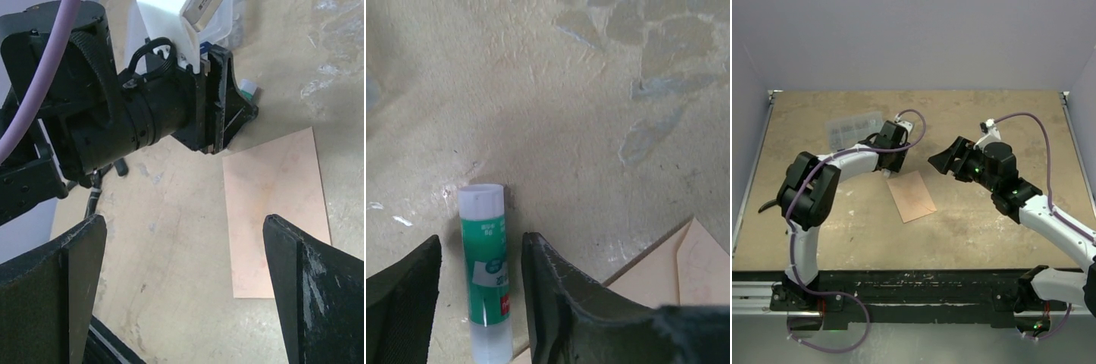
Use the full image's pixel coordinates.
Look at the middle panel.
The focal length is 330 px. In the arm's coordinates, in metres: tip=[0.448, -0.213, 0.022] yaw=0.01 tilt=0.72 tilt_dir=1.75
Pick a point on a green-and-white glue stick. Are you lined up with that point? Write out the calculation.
Green-and-white glue stick: at (486, 265)
Going straight down, the gripper lands at: (486, 238)
Offset right in the image ≈ 0.003 m
Offset up in the image ≈ -0.008 m
Image right, in the arm's axes = (cos(yaw), sin(yaw)) = (cos(0.01), sin(0.01)) = (1.000, 0.010)
Image up, in the arm's axes = (-sin(yaw), cos(yaw)) = (-0.010, 1.000)
Move = offset right × image right + offset up × image up = 0.003 × (1.000, 0.010) + (-0.008) × (-0.010, 1.000) = (0.003, -0.008) m
Goal = tip + move = (0.448, -0.213) + (0.003, -0.008) = (0.451, -0.221) m
Distance to move = √(0.003² + (-0.008)²) = 0.009 m
Lined up (within 0.02 m)? 0.009 < 0.02, so yes
